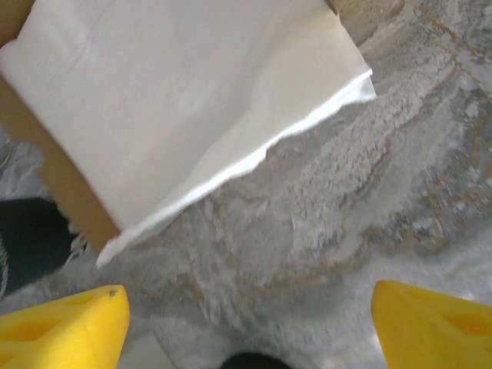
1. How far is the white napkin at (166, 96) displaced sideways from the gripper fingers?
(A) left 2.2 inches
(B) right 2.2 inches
A
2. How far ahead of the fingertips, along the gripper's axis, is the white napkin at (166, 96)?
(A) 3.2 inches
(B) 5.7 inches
B
